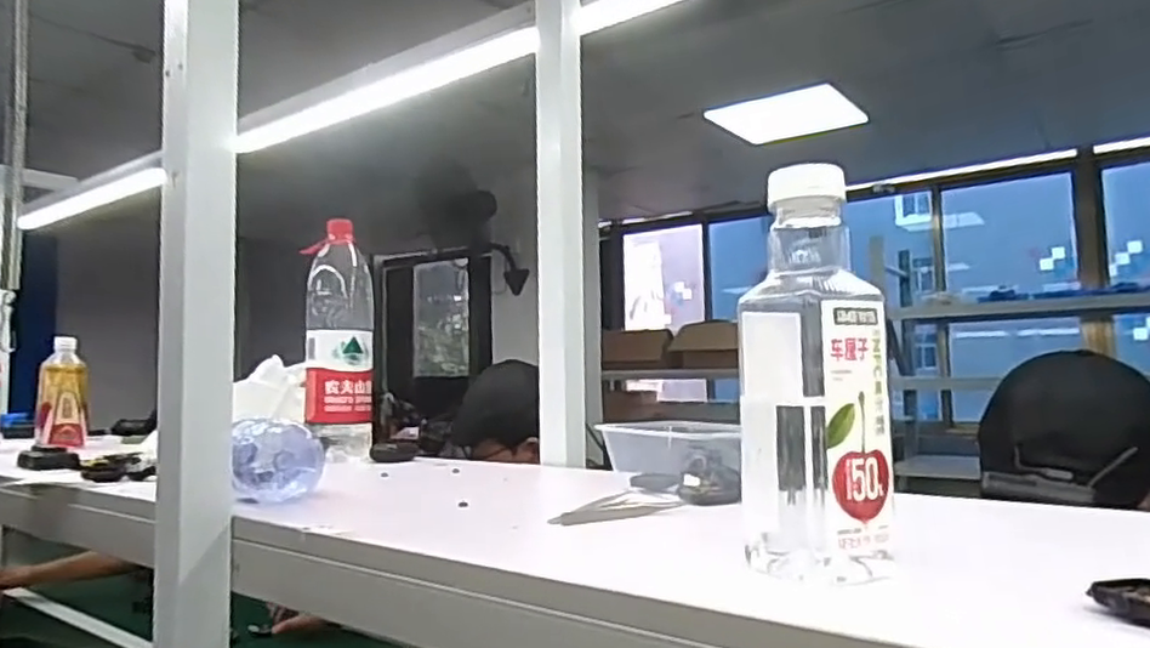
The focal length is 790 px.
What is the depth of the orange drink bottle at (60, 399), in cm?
129.5
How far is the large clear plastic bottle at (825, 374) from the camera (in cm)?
42.1
